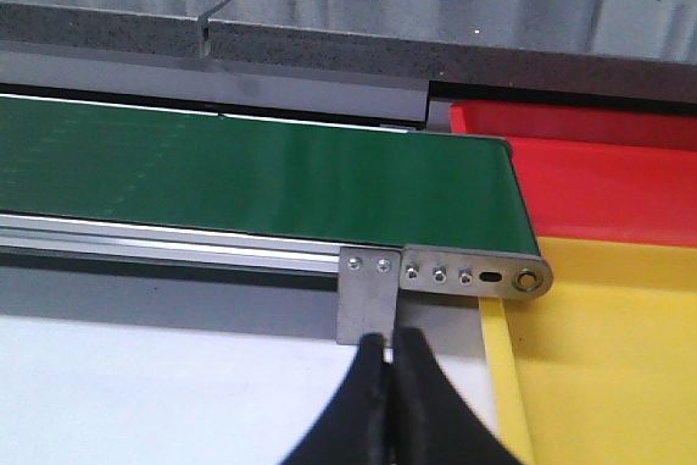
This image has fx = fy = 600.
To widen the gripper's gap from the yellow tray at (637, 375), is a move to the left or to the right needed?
Left.
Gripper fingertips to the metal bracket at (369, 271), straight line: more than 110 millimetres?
Yes.
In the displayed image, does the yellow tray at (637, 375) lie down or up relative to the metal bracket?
Down.
